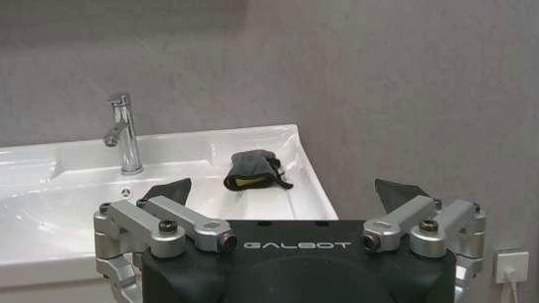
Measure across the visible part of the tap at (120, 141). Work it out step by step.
Actual size ≈ 19.1 cm
Endpoints: (112, 95), (126, 174)
Size in pixels = √((126 - 112)² + (174 - 95)²) = 80 px
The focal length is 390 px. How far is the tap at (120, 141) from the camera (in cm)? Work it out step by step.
Depth = focal length × actual size / size in pixels = 390 × 19.1 / 80 = 93.1 cm
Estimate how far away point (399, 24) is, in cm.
95.6
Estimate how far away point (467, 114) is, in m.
1.006
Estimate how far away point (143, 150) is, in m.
0.946
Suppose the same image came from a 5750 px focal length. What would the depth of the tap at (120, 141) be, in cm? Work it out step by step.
Depth = focal length × actual size / size in pixels = 5750 × 19.1 / 80 = 1372.8 cm
